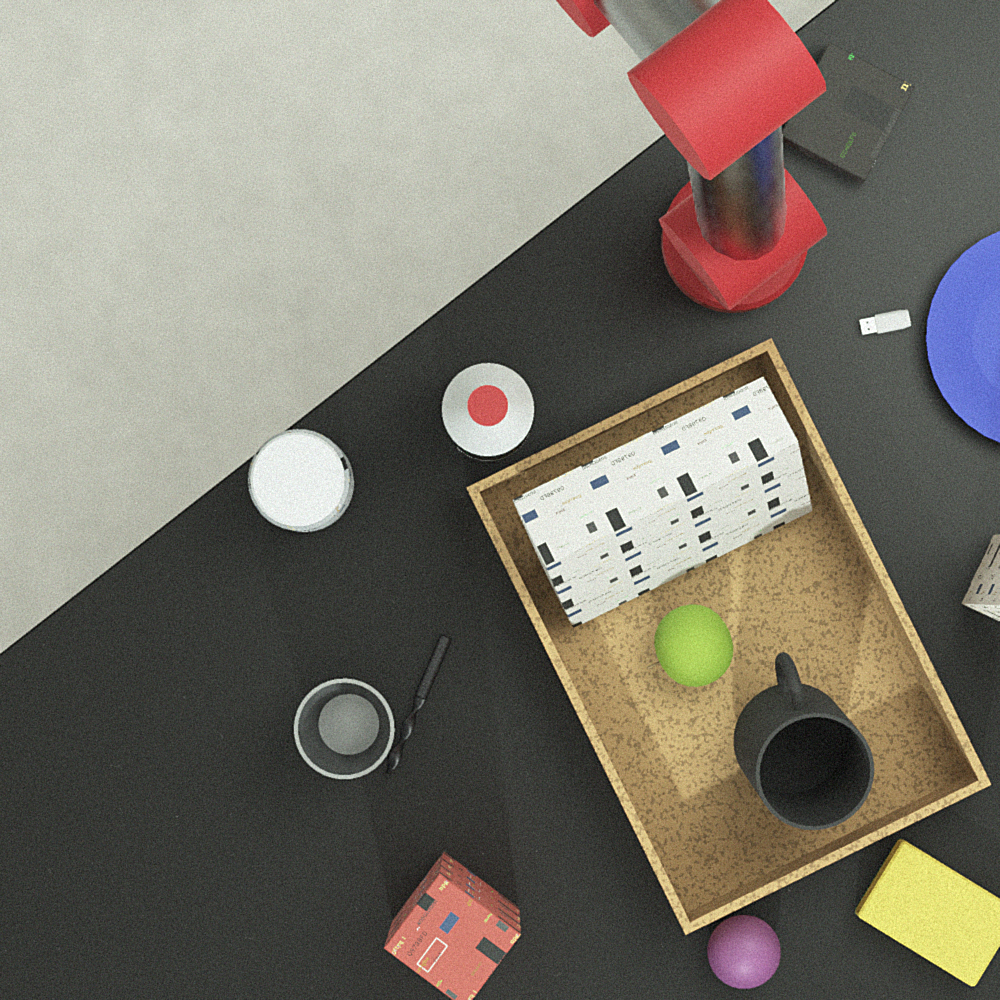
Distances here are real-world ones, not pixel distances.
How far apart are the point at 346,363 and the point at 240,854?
104.0 cm

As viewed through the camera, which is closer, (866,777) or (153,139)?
(866,777)

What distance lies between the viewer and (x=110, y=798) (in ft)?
9.356

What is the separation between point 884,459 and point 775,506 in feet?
0.393

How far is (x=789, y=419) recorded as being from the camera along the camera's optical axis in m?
2.856

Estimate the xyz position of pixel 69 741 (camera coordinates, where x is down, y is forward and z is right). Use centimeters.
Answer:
(18.9, 285.3, -33.8)

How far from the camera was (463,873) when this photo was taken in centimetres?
278.5

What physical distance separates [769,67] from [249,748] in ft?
2.712

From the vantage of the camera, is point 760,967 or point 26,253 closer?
point 760,967

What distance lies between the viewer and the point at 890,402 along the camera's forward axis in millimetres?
2859

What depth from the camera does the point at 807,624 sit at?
285.2 cm

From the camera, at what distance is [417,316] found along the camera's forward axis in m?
3.803

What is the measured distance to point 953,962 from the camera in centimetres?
281.3

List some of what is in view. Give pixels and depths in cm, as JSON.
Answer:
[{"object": "mug", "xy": [802, 753], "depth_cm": 282.5}, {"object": "box", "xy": [454, 929], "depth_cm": 263.5}]

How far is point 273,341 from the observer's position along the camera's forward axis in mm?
3802

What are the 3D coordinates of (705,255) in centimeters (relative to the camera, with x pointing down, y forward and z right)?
(-18.2, 270.2, 15.3)

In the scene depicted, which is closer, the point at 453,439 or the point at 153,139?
the point at 453,439

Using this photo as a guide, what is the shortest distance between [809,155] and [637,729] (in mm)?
470
